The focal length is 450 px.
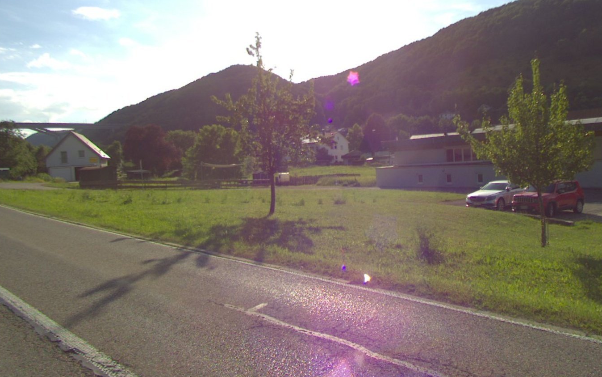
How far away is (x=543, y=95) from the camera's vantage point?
10.6m

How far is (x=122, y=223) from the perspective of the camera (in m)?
12.8

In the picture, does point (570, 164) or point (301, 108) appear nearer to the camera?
point (570, 164)

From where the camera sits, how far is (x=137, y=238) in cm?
989

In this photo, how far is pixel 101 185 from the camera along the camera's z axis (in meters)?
42.5

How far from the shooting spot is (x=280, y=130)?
18124mm

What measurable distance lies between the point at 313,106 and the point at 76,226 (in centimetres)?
884

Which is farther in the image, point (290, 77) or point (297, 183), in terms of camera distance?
point (297, 183)

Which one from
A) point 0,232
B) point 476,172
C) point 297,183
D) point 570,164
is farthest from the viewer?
point 297,183

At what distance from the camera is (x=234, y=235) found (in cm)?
1143

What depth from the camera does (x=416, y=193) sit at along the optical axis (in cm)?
3513

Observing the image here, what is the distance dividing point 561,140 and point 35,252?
1142 cm

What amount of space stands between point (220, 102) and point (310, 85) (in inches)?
146

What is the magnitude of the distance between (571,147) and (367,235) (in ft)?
17.6

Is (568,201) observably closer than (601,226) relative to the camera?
No

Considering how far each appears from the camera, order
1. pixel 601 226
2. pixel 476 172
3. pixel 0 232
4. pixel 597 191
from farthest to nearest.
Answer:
pixel 476 172
pixel 597 191
pixel 601 226
pixel 0 232

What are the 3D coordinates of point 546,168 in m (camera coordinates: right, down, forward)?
(5.99, -0.47, 10.50)

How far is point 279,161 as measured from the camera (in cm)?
1722

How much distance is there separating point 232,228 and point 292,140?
6.97m

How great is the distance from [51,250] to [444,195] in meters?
28.6

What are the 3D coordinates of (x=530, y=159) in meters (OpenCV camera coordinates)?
(5.26, -0.64, 9.87)

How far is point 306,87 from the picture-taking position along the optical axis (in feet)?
54.9

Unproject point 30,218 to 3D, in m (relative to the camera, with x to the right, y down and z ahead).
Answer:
(-8.02, 0.84, 13.88)
